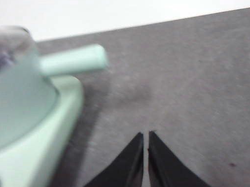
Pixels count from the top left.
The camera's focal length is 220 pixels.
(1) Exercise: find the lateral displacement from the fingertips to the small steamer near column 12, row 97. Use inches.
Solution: left by 5.6
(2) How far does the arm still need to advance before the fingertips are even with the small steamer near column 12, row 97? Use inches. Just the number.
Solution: 4.6
